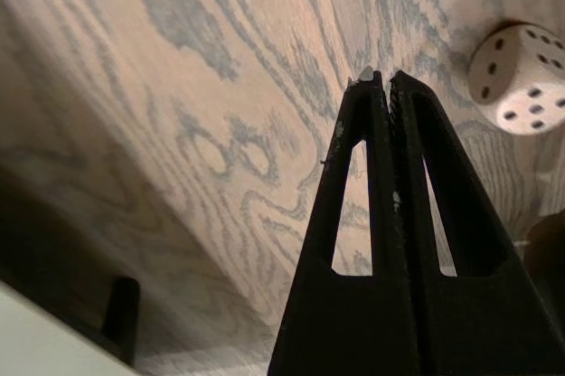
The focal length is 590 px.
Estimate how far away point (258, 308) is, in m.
0.66
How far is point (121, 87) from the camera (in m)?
0.37
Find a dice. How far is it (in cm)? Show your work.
Position in the image: (524, 79)
Edges: (485, 37), (562, 122)
Span in pixels = sqrt((562 - 485)^2 + (122 - 37)^2) = 115 px
Physical span ≈ 6.8 cm
Distance = focal length * physical span / span in pixels = 590 * 6.8 / 115 = 34.9 cm
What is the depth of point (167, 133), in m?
0.41
